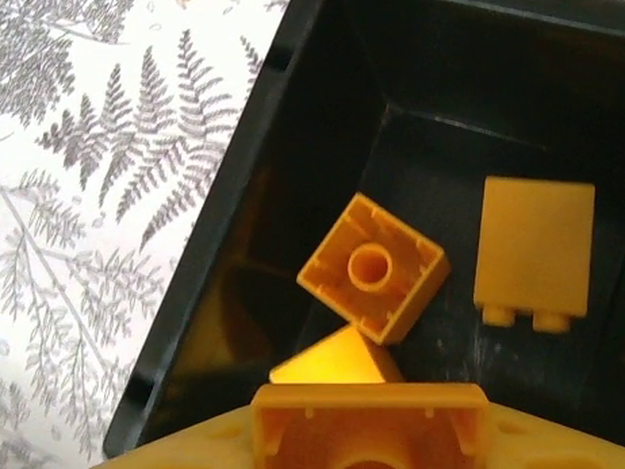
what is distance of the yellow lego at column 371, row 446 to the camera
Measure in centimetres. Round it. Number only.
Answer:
7
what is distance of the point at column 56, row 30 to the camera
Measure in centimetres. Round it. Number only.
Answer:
27
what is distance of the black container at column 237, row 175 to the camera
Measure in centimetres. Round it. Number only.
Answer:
13
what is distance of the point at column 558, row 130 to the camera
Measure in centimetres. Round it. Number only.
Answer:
17
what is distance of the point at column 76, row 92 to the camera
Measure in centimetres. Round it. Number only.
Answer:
26
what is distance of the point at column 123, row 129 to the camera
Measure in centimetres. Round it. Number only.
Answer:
25
